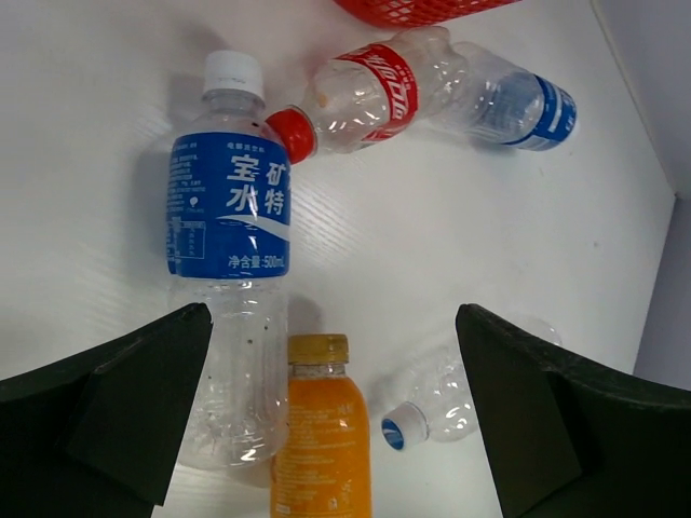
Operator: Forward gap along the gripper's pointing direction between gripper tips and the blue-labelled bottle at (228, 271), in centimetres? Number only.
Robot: 4.1
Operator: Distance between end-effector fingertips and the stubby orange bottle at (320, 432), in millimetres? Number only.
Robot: 127
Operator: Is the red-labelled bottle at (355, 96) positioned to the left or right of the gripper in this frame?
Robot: right
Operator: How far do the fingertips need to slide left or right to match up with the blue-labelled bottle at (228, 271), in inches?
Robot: 2.0 to the left
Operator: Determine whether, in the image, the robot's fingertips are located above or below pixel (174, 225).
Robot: below
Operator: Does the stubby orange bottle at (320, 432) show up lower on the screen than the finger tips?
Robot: yes
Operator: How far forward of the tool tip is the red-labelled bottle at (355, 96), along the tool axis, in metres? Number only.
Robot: 0.151
